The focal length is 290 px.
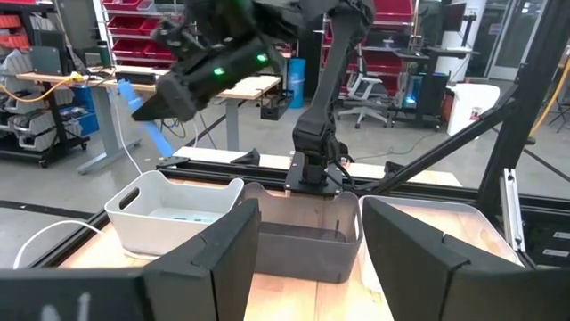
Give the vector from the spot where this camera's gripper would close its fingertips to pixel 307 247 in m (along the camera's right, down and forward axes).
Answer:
(0.018, 0.096, 0.283)

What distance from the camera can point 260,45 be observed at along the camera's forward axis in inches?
14.36

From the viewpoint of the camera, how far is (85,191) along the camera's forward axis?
7.098ft

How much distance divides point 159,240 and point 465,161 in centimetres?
314.5

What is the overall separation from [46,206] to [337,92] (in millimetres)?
2282

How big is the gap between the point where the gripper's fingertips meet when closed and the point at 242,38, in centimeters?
30.9

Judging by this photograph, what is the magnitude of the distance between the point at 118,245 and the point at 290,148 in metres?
2.481

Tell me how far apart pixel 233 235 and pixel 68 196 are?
2581 mm

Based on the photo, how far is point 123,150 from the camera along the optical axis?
8.966ft

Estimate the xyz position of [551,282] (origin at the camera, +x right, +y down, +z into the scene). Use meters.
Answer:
(0.036, 0.016, 0.039)

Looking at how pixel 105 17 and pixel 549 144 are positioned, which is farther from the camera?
pixel 105 17

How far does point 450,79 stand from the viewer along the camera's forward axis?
352.0 centimetres

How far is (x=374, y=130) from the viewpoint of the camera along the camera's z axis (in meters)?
3.587

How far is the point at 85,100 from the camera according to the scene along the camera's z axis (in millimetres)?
2992

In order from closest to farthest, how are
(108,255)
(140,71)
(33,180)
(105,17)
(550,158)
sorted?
(108,255)
(140,71)
(33,180)
(550,158)
(105,17)

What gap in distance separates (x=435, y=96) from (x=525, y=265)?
351.4cm

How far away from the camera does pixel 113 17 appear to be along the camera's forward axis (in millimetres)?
3975

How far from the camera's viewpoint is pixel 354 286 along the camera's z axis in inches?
16.49

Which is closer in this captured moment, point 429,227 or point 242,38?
point 429,227

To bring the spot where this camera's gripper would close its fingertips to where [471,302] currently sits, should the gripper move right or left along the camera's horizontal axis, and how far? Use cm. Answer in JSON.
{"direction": "right", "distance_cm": 2.4}

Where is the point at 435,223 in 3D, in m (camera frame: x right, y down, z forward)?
(0.292, 0.118, 0.564)

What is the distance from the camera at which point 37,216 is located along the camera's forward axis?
6.165 ft

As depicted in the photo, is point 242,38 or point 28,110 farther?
point 28,110

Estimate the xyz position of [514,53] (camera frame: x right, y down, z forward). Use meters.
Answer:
(3.444, -1.654, 4.325)

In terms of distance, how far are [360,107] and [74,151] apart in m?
3.201

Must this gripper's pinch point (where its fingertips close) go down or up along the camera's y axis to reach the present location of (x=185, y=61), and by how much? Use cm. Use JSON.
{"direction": "up", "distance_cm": 14.6}

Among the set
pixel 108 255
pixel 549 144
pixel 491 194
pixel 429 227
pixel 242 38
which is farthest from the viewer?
pixel 549 144
